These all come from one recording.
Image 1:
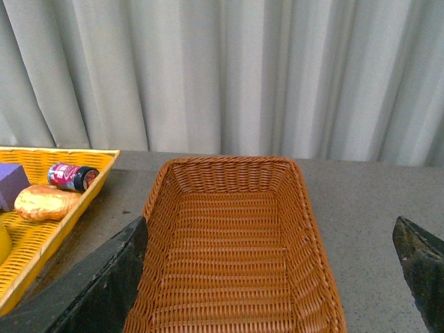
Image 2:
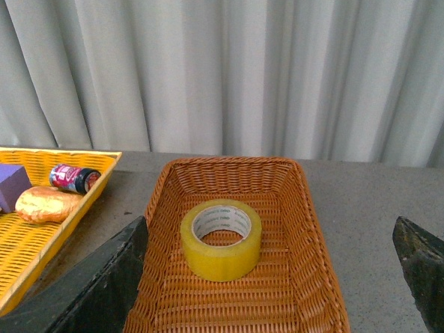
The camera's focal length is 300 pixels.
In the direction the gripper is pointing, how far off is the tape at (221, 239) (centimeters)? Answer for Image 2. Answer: 25.6 centimetres from the fingertips.
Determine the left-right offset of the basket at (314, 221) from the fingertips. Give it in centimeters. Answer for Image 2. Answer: 9.3 centimetres to the right, roughly.
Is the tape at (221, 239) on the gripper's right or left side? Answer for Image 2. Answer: Confirmed: left.
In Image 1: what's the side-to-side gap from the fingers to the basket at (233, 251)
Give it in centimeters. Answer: 1.9 centimetres to the left to line up with the basket at (233, 251).
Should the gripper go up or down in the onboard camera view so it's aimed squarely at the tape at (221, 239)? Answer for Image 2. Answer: Shift down.
